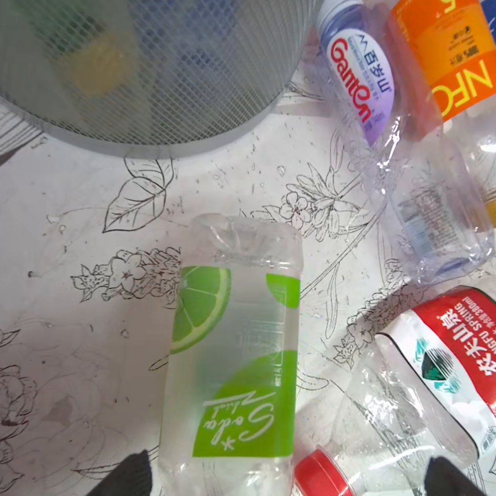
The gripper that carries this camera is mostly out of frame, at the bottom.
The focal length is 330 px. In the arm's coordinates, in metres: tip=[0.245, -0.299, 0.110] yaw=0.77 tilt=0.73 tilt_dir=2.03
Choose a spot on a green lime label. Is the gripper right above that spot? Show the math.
Green lime label: at (248, 421)
Spot straight below the gripper: (262, 443)
Offset right in the image ~ -0.006 m
Offset up in the image ~ 0.008 m
Image right, in the arm's axes = (cos(yaw), sin(yaw)) = (cos(0.77), sin(0.77)) = (0.718, 0.696)
Image up, in the arm's axes = (-sin(yaw), cos(yaw)) = (-0.696, 0.718)
Move = offset right * image right + offset up * image up = -0.006 * (0.718, 0.696) + 0.008 * (-0.696, 0.718) = (-0.010, 0.002) m
Target = tip + move = (0.245, -0.299) + (-0.010, 0.002) = (0.235, -0.297) m
Distance to move = sqrt((-0.010)**2 + 0.002**2) = 0.010 m
Lined up (within 0.02 m)? 0.010 < 0.02, so yes
